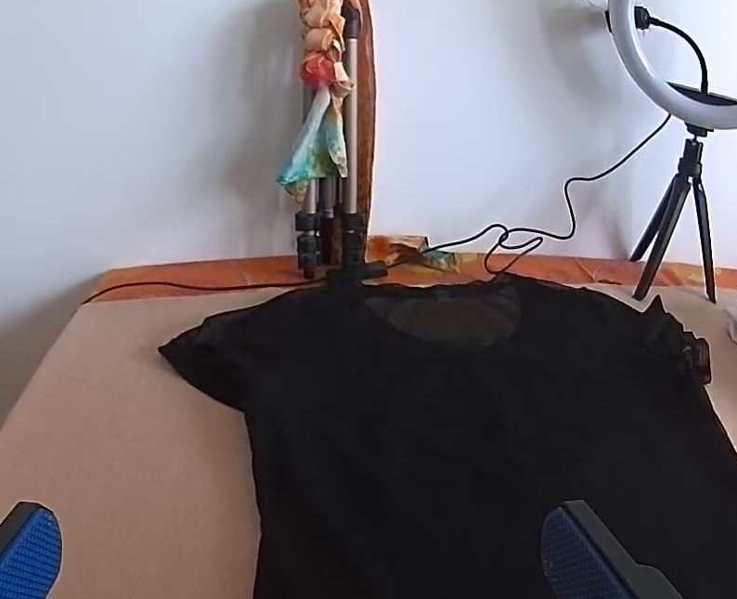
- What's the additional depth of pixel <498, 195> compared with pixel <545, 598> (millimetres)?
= 417
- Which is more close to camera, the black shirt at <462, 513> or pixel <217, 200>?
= black shirt at <462, 513>
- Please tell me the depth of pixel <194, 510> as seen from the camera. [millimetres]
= 343
